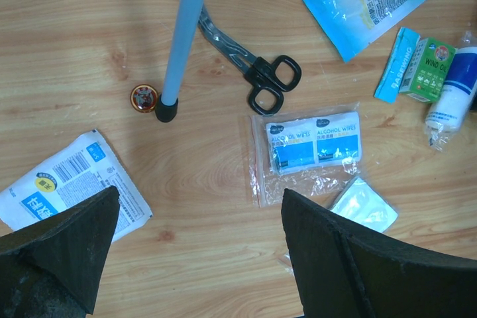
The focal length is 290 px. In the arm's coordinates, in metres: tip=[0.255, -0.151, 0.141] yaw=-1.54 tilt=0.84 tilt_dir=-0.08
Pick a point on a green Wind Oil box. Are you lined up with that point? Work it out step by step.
Green Wind Oil box: pixel (432, 55)
Where the gripper would land if lowered vertically: (181, 171)
Gap right in the picture ~ 0.251 m
Gap up in the picture ~ 0.119 m
Picture right, in the arm's axes = (cos(yaw), sin(yaw)) = (cos(-1.54), sin(-1.54)) = (0.031, -1.000)
Picture up, in the arm's axes = (-sin(yaw), cos(yaw)) = (1.000, 0.031)
Move = gap right * picture right + gap up * picture up = 0.251 * (0.031, -1.000) + 0.119 * (1.000, 0.031) = (0.127, -0.247) m
New position = tip + move = (0.255, -0.151) + (0.127, -0.247) = (0.382, -0.398) m
Distance to move = sqrt(0.127**2 + (-0.247)**2) = 0.278 m
Lined up (within 0.02 m)? 0.278 >= 0.02, so no
